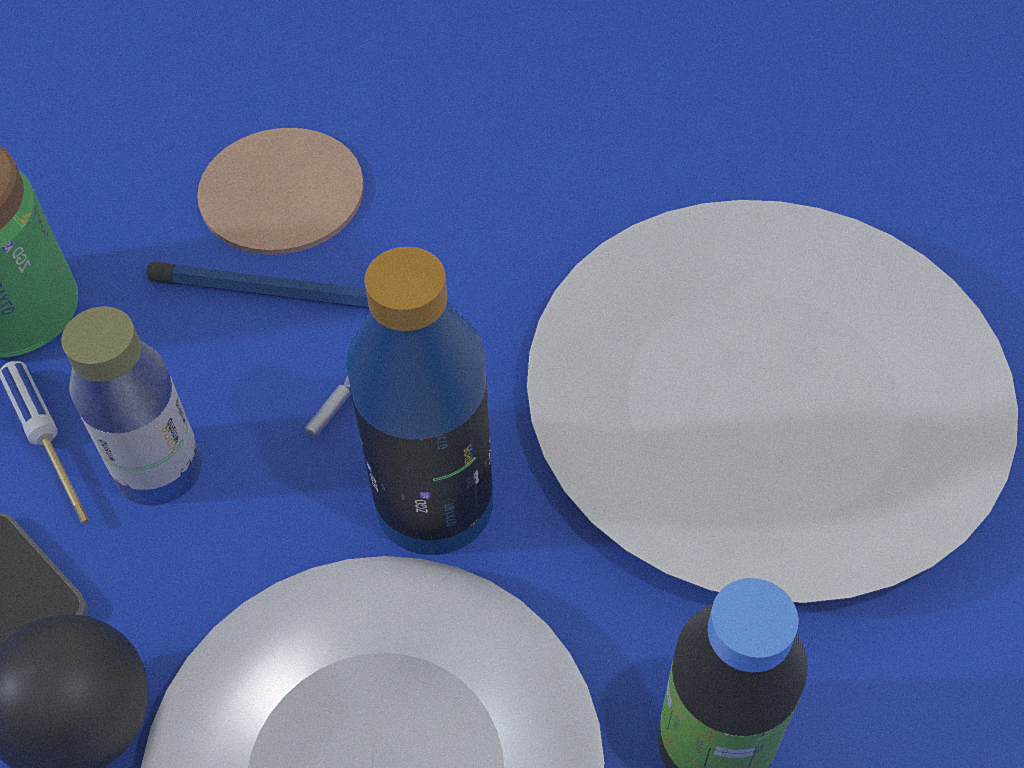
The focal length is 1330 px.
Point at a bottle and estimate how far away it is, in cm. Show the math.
Location: (734, 680)
Endpoints: (672, 664), (802, 691)
Span in pixels = √((802 − 672)² + (691 − 664)²) = 133 px
Physical span ≈ 4.8 cm
Depth = focal length × physical span ÷ span in pixels = 1330 × 4.8 ÷ 133 = 48.0 cm
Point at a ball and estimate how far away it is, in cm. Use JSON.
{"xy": [69, 694], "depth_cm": 51.5}
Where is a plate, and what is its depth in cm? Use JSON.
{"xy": [772, 399], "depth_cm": 65.8}
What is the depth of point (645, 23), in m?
0.823
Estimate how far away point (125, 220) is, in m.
0.738
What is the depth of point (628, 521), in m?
0.605
